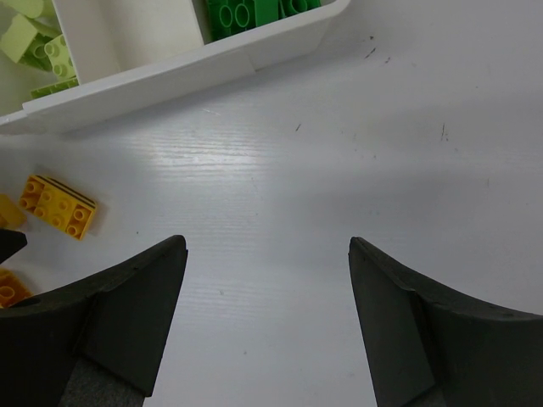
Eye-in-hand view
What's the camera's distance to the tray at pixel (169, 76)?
Approx. 20.0 centimeters.
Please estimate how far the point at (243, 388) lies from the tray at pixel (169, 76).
Approx. 27.9 centimeters.
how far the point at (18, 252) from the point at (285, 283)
Approx. 25.4 centimeters.
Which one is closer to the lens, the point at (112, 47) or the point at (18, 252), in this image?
The point at (112, 47).
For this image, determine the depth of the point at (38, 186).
Approx. 28.1 centimeters.
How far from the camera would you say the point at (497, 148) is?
Approx. 26.3 centimeters.
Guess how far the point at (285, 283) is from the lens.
Approx. 29.4 centimeters.
